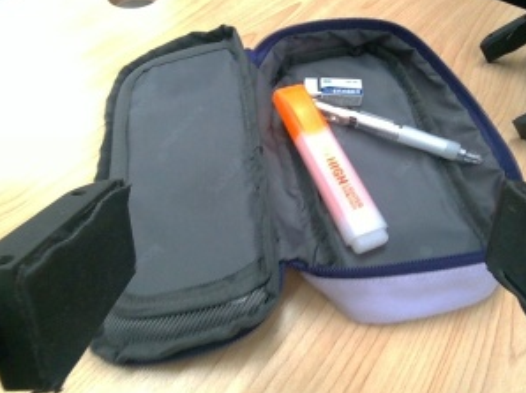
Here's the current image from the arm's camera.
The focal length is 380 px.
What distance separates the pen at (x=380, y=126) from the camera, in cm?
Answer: approximately 25.8cm
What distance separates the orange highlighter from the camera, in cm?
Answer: approximately 21.3cm
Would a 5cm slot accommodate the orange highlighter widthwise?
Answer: yes
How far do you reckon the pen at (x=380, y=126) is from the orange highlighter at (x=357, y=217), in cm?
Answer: approximately 7.9cm
